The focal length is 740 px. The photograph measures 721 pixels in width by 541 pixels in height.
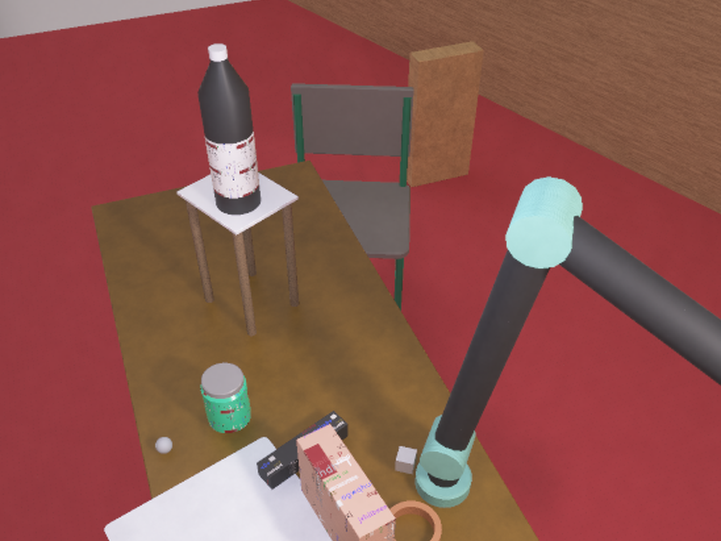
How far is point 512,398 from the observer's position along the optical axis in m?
2.62

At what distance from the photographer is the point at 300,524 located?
4.095ft

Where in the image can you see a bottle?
(229, 136)

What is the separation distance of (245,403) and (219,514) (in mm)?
206

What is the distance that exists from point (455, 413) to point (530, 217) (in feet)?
1.33

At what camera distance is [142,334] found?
62.38 inches

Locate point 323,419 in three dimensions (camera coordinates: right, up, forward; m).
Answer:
(-0.070, -0.278, 1.367)

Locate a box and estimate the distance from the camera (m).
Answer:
(346, 503), 1.107 m

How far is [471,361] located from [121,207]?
121.1 centimetres

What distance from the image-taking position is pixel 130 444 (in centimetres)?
246.6

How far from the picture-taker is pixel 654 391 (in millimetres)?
2647

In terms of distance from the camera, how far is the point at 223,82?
1254mm

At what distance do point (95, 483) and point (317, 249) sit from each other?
119.3 centimetres

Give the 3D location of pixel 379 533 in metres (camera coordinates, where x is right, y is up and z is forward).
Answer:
(0.029, -0.396, 1.092)

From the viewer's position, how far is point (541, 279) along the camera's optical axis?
36.19 inches

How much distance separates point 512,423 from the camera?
2539mm

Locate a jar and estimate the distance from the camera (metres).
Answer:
(225, 398), 1.321 metres
